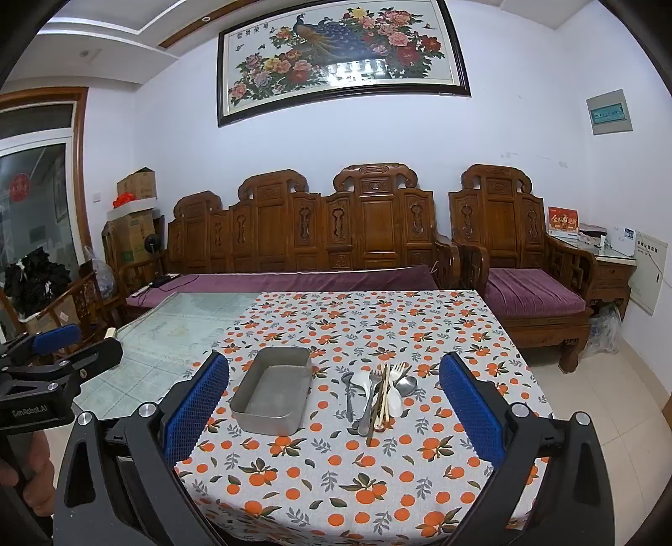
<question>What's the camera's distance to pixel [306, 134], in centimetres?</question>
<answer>150.7 cm</answer>
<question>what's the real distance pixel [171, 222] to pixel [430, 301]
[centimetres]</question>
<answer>212.1 cm</answer>
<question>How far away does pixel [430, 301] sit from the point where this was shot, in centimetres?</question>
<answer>83.1 cm</answer>
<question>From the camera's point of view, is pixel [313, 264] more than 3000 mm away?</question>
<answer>no</answer>
